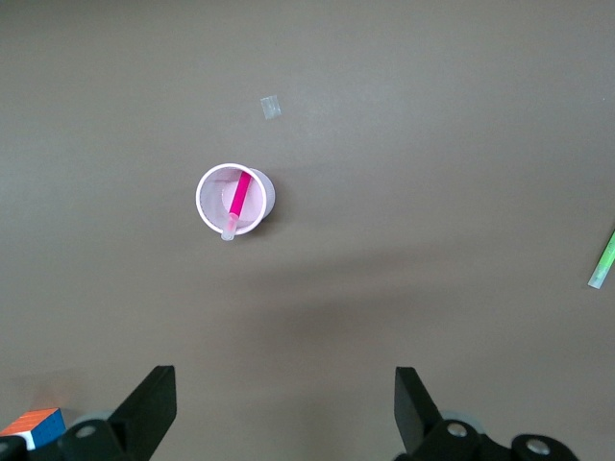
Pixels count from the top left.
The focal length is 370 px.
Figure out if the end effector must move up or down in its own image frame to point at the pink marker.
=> up
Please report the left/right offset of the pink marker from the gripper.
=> left: 0.091 m
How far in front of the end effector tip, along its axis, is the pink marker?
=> 0.304 m
